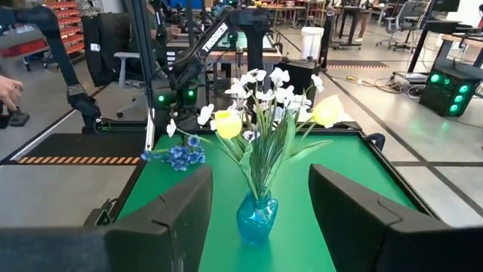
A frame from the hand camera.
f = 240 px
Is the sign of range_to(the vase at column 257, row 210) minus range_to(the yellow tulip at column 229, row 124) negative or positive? Positive
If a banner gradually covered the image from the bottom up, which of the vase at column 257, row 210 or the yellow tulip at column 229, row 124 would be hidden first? The vase
